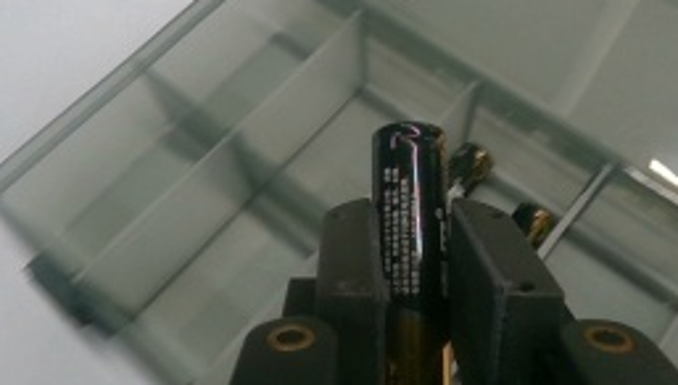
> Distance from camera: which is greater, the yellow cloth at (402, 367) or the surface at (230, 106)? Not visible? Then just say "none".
none
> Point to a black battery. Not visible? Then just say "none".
(407, 236)
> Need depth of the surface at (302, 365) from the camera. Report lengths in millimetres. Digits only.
65
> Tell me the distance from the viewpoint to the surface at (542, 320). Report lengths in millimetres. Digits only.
73
